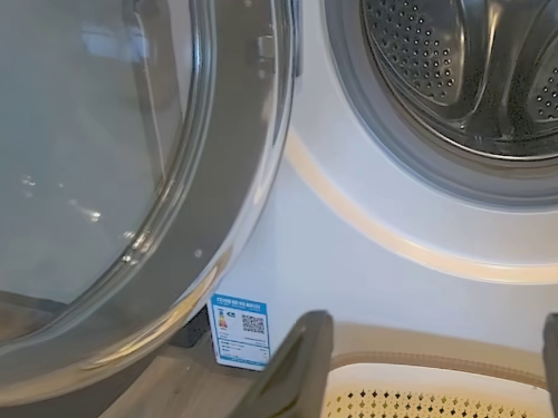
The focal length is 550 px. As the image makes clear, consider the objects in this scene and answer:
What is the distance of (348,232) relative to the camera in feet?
1.777

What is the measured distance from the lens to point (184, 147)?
1.181ft

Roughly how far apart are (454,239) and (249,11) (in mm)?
305

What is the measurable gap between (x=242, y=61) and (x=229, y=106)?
1.11 inches

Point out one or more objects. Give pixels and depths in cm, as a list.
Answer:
- grey gasket [345,28]: 46.0 cm

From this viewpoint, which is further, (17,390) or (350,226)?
(350,226)

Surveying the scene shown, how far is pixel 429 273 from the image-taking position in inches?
21.04

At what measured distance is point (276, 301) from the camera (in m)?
0.626

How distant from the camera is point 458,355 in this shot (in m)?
0.580

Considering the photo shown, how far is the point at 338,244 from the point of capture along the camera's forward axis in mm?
555

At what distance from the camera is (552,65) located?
0.411m

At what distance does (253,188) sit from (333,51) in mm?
188

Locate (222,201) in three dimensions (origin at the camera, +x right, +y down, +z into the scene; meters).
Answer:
(-0.031, -0.004, 0.348)

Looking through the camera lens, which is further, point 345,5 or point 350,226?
point 350,226

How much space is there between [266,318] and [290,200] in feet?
0.553

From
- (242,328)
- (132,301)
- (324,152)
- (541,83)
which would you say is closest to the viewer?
(132,301)

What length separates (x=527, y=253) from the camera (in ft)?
1.638

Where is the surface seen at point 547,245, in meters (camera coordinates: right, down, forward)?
(0.255, 0.035, 0.489)
